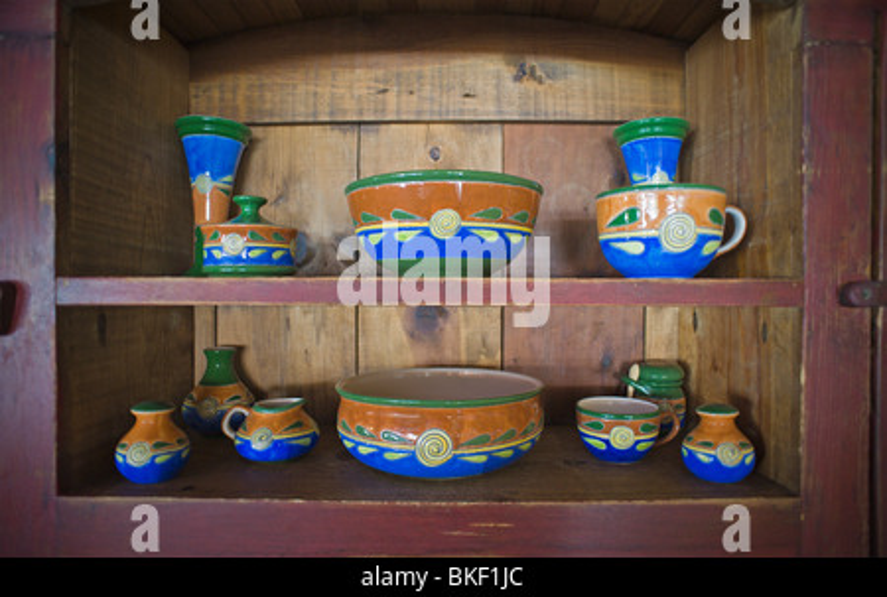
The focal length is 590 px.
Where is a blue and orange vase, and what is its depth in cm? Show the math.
Pixel: (211, 168)
Edges: (200, 274), (215, 117)
Span in pixels = √((215 - 200)² + (274 - 117)²) = 158 px
Actual span ≈ 21.5 cm
Depth = focal length · actual span / span in pixels = 590 · 21.5 / 158 = 80.3 cm
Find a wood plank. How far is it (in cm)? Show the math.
Pixel: (487, 294)
Edges: (56, 288), (801, 294)
Span in pixels = √((801 - 56)² + (294 - 288)²) = 745 px
Actual span ≈ 76.8 cm
Depth = focal length · actual span / span in pixels = 590 · 76.8 / 745 = 60.8 cm
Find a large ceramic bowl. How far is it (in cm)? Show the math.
Pixel: (440, 420)
Edges: (338, 422), (541, 418)
Span in pixels = √((541 - 338)² + (422 - 418)²) = 203 px
Actual span ≈ 21.8 cm
Depth = focal length · actual span / span in pixels = 590 · 21.8 / 203 = 63.4 cm
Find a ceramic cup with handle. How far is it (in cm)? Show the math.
Pixel: (621, 426)
Edges: (576, 422), (679, 430)
Span in pixels = √((679 - 576)² + (430 - 422)²) = 103 px
Actual span ≈ 12.0 cm
Depth = focal length · actual span / span in pixels = 590 · 12.0 / 103 = 68.7 cm
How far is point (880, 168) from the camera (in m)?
0.613
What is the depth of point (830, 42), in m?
0.615
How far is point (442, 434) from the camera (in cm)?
62.5
